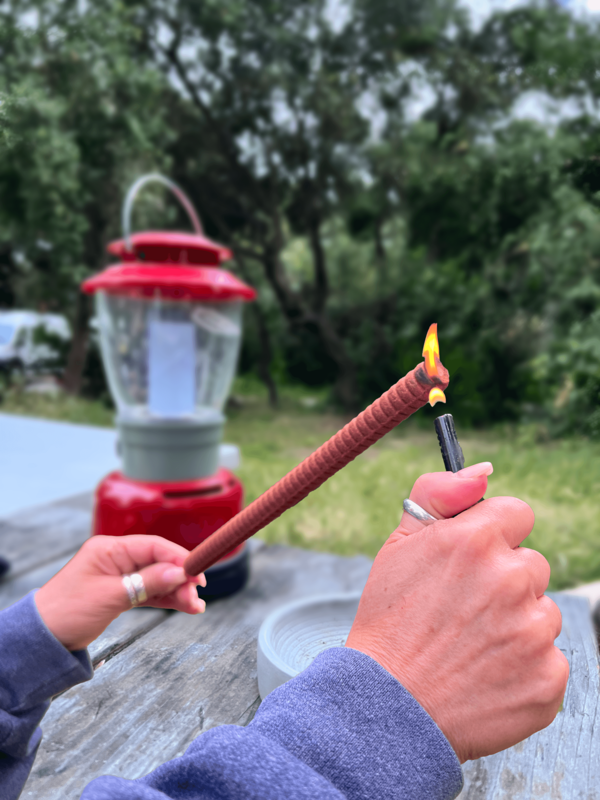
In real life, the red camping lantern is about 0.357 metres long.
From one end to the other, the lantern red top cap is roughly 0.138 metres.
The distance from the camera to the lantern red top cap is 0.689 metres.
